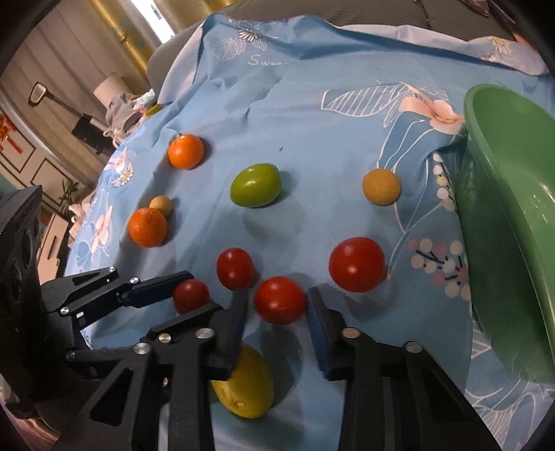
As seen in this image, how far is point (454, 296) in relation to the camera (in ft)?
0.23

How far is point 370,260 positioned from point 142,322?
7.76 inches

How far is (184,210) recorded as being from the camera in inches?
8.26

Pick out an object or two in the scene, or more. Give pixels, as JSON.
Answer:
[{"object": "green bowl", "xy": [513, 215]}]

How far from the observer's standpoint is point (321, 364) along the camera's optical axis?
0.07 m

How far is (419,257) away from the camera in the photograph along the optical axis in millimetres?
95

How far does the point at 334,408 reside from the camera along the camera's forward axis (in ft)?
0.27

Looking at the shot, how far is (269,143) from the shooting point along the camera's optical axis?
8.26 inches

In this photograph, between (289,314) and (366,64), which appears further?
(366,64)

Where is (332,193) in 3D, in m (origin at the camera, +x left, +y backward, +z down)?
(-0.042, -0.155, -0.034)

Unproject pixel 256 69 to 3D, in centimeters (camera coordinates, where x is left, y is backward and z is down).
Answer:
(4.3, -35.1, -35.9)

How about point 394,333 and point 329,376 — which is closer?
point 329,376

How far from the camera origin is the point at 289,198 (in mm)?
168

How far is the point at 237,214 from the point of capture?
0.591 feet

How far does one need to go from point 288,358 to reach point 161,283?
0.332 feet

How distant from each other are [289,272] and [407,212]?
0.290 ft

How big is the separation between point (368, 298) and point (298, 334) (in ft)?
0.15

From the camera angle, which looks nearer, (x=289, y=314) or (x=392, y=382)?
(x=392, y=382)
